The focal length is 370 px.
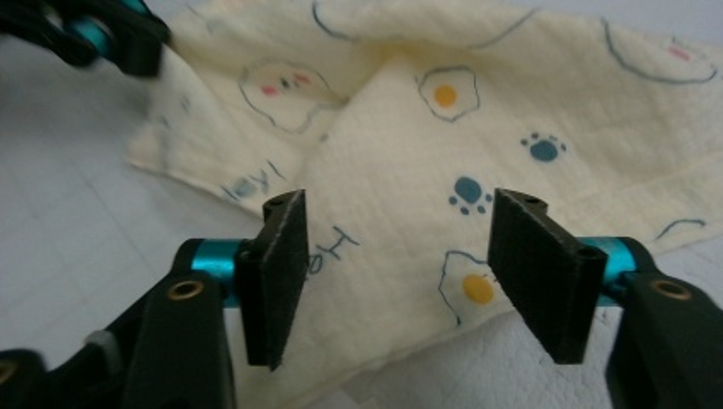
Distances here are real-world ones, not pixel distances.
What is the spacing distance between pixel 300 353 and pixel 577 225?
102 mm

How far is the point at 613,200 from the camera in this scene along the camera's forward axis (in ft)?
0.45

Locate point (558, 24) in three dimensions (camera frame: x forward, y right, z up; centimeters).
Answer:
(14.3, 7.7, 7.0)

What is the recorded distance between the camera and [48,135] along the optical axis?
19.7 cm

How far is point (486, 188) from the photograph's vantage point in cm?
14.6

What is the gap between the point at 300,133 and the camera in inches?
7.07

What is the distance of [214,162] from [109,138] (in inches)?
2.75

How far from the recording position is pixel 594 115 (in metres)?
0.16

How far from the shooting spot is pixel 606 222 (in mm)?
128

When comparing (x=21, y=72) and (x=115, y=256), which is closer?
(x=115, y=256)

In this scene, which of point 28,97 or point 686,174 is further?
point 28,97

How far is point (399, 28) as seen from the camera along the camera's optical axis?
6.37 inches

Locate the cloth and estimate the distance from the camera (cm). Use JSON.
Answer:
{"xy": [410, 145], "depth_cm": 16.0}

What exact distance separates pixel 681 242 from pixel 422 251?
0.10 metres

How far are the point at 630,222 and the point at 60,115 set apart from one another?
27.9cm

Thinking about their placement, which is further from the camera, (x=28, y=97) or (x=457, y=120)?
(x=28, y=97)

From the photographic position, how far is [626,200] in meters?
0.14

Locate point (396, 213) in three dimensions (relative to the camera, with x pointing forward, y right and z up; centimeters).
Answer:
(13.8, 1.3, -0.4)
